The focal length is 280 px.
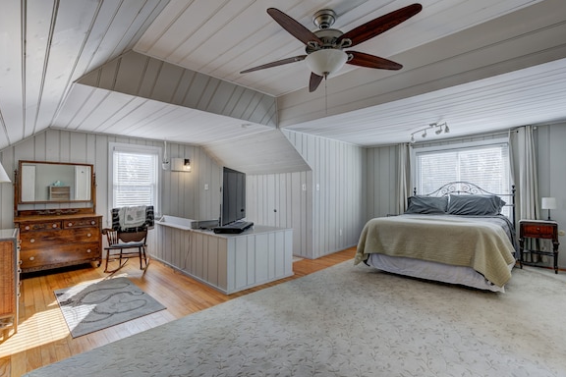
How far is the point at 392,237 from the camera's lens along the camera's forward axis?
404 cm

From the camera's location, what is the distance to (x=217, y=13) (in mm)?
2046

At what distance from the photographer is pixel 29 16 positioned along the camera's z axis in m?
1.09

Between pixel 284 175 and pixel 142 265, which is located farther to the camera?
pixel 284 175

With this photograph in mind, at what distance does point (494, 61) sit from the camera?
2348mm

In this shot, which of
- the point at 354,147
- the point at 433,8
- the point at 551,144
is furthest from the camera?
the point at 354,147

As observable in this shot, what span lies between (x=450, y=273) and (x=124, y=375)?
11.8 feet

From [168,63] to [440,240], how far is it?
3759 mm

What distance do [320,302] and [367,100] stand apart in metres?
2.29

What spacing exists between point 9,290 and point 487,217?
5.97m

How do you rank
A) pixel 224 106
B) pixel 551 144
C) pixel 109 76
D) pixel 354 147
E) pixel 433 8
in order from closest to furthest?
1. pixel 433 8
2. pixel 109 76
3. pixel 224 106
4. pixel 551 144
5. pixel 354 147

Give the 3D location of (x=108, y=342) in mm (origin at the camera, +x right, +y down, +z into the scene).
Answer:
(-1437, 1265, 2336)

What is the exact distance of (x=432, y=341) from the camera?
235cm

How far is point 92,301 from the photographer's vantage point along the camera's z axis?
123 inches

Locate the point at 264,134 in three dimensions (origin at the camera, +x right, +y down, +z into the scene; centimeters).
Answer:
(-30, -87, 459)

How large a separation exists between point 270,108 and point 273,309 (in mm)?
2643

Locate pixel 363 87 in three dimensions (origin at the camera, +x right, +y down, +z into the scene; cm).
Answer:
(89, -112, 316)

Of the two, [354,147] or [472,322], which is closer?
[472,322]

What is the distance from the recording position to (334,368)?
6.54ft

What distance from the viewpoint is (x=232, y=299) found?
10.4ft

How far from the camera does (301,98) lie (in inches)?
148

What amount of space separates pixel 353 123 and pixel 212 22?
2558 mm

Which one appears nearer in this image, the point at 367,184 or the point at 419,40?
the point at 419,40
